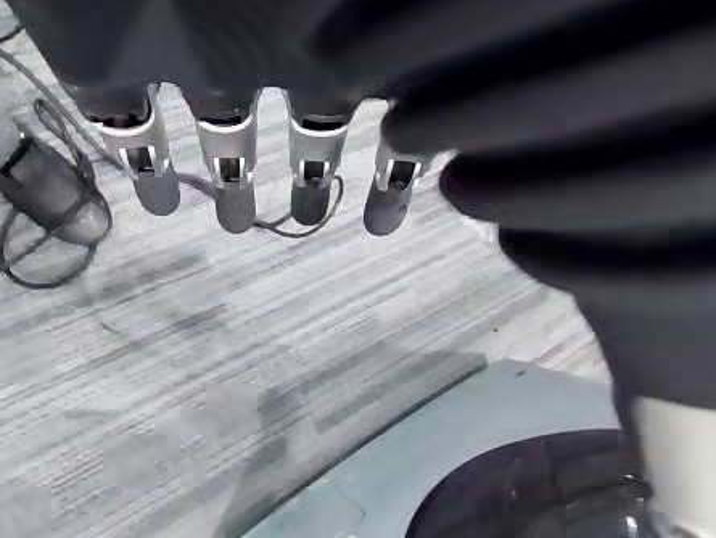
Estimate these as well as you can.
how far is it the spot at pixel (x=390, y=210) to the spot at pixel (x=707, y=231)
Answer in inches. No need to be exact. -> 5 in
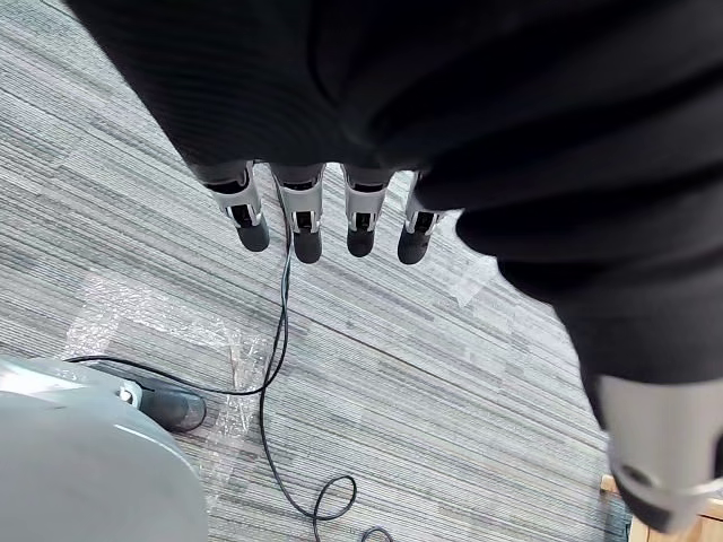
how far is it the spot at pixel (x=262, y=431) to the spot at pixel (x=341, y=287)
Answer in inches. No need to be exact. -> 12 in
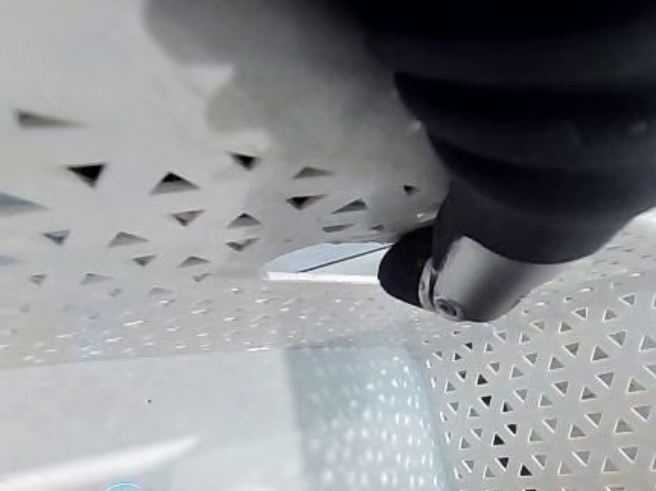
how far is it the spot at pixel (x=580, y=420) to the spot at pixel (x=471, y=233)
Answer in inches. No need to be exact. -> 7 in
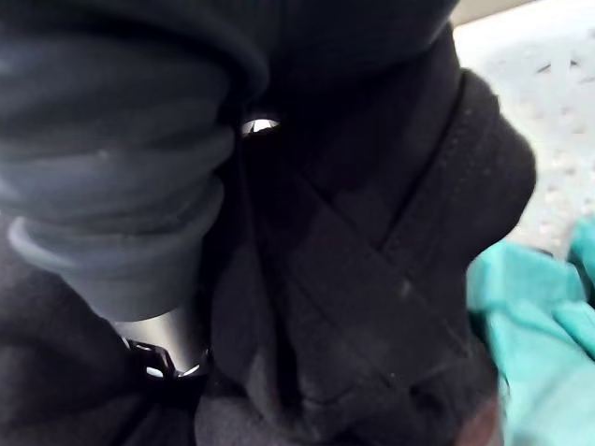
how far is it the spot at pixel (x=343, y=269) to the spot at pixel (x=99, y=359)
Answer in inches. No need to be exact. -> 3 in
